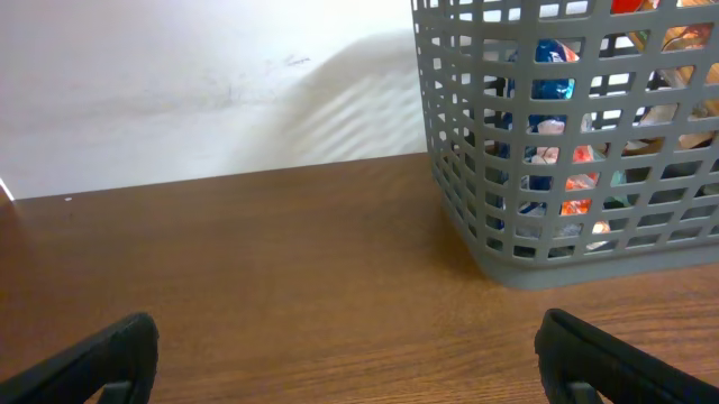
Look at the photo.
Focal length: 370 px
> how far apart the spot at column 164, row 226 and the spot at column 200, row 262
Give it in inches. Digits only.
4.8
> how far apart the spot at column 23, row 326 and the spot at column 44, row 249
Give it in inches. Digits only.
6.1
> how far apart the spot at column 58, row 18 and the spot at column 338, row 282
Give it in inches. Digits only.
21.0
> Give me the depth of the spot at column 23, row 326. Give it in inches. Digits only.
14.0
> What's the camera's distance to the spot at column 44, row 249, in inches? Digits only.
18.7
